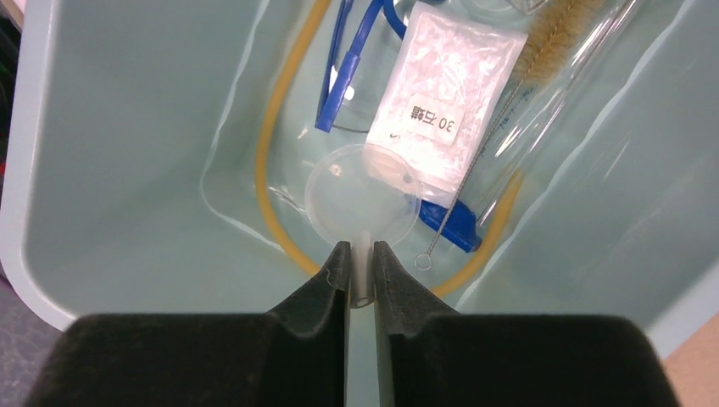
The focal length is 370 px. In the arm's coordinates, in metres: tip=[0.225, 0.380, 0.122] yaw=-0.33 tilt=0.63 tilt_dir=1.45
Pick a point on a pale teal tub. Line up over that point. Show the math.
Pale teal tub: pixel (110, 170)
Spot straight below the gripper: (388, 188)
Offset right in the image ≈ -0.107 m
Offset up in the image ≈ 0.031 m
Image right, in the arm's axes = (cos(yaw), sin(yaw)) = (cos(-0.33), sin(-0.33)) = (0.946, -0.324)
Image up, in the arm's axes = (-sin(yaw), cos(yaw)) = (0.324, 0.946)
Move = offset right · image right + offset up · image up = -0.107 · (0.946, -0.324) + 0.031 · (0.324, 0.946) = (-0.091, 0.064) m
Goal = tip + move = (0.225, 0.380) + (-0.091, 0.064) = (0.134, 0.444) m
Distance to move = √((-0.091)² + 0.064²) = 0.111 m
Lined up before the move (within 0.02 m)? 0.111 ≥ 0.02, so no
